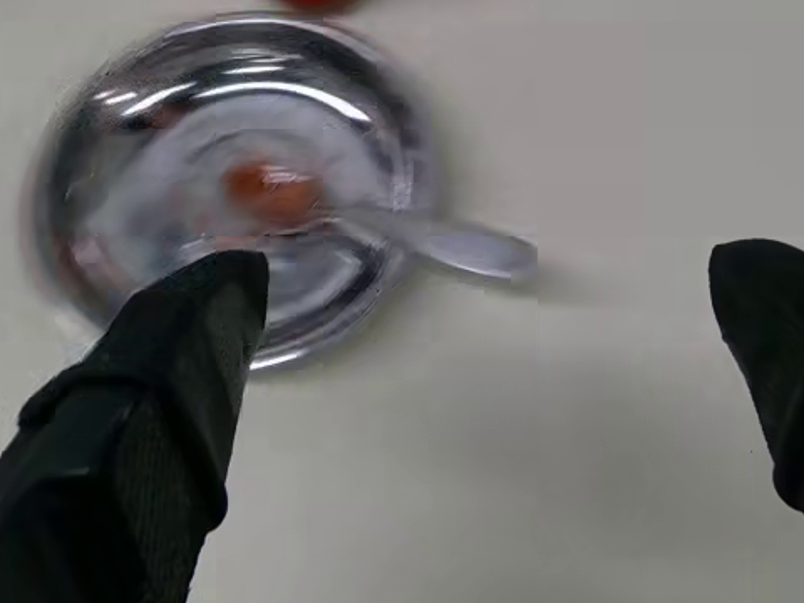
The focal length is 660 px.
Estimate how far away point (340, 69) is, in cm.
26.3
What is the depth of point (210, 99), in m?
0.26
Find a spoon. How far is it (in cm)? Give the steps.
Position in the image: (287, 200)
Endpoints: (224, 182), (535, 271)
Apparent size = √((535 - 224)² + (271 - 182)²) = 323 px
Actual size ≈ 12.1 cm
Distance = focal length · actual size / apparent size = 660 · 12.1 / 323 = 24.7 cm
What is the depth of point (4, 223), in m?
0.25
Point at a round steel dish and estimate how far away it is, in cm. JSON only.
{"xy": [226, 87], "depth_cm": 26.4}
